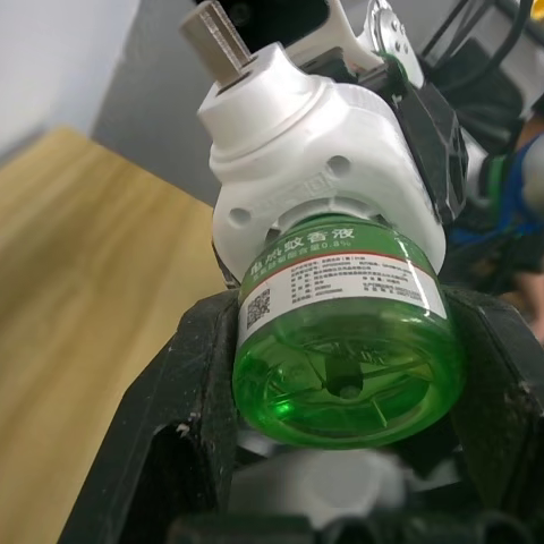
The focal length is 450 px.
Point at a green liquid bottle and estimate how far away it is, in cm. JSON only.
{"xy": [350, 357], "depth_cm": 7.4}
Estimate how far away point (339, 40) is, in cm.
16.2
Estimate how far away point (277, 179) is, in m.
0.098
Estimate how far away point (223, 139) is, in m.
0.098
